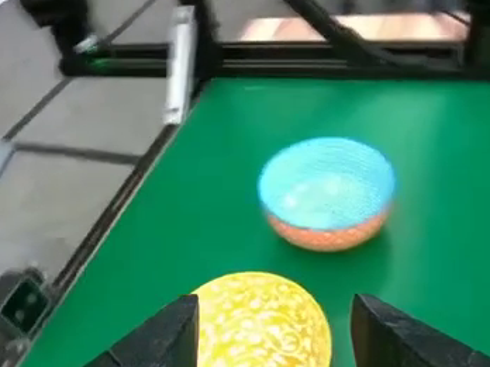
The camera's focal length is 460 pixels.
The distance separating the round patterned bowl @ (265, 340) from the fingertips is 10.4 in.
